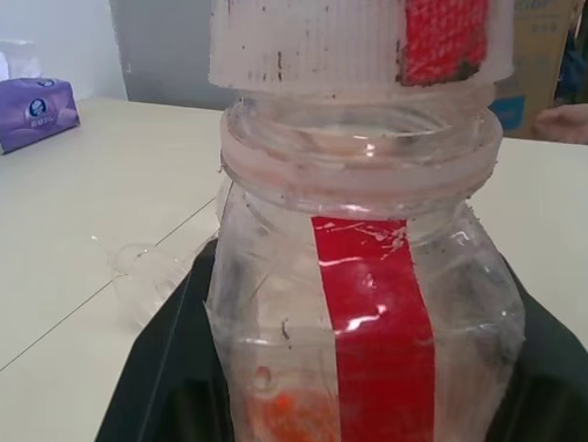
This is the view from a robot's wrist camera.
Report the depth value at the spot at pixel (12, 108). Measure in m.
approx. 0.528 m
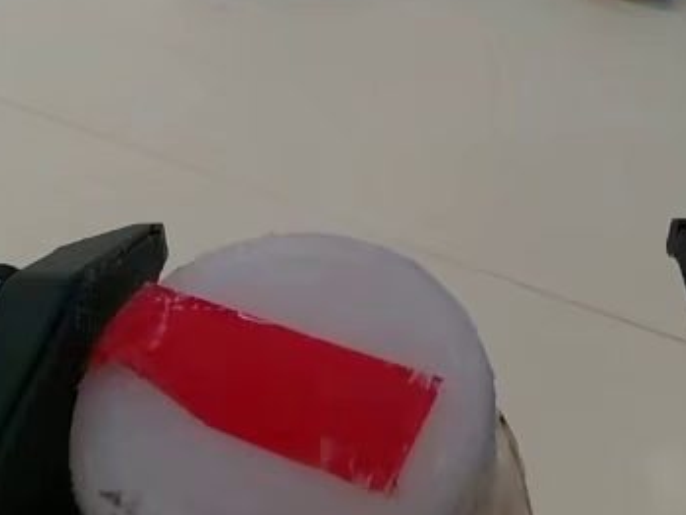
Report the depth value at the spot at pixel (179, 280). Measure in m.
approx. 0.081 m
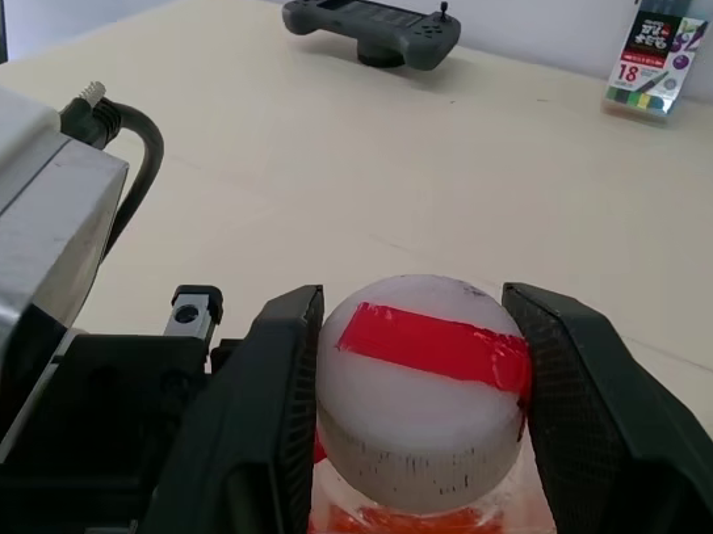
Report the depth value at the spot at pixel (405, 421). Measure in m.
approx. 0.077 m
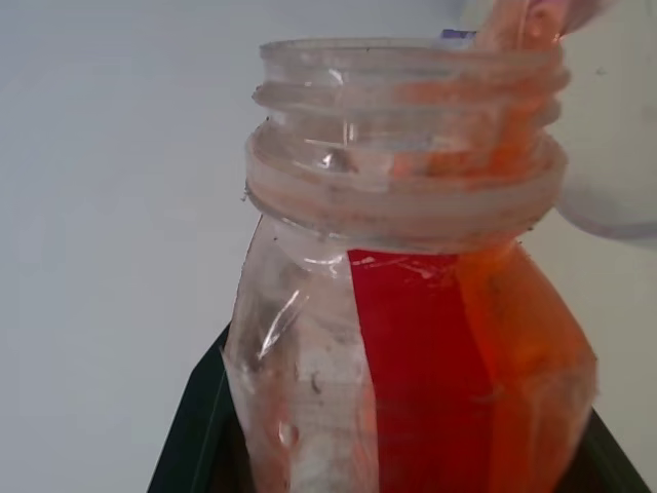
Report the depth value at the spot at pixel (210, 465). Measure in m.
approx. 0.058 m
